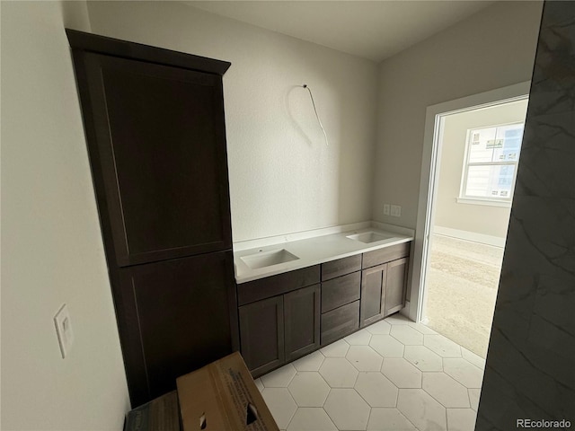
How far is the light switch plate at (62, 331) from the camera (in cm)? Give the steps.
Edges: (66, 303), (63, 358)
True size ≈ 14.7 cm
Size in pixels = √((66 - 63)² + (358 - 303)²) = 55 px
Focal length ≈ 240 px
Depth = focal length · true size / size in pixels = 240 · 14.7 / 55 = 64.1 cm
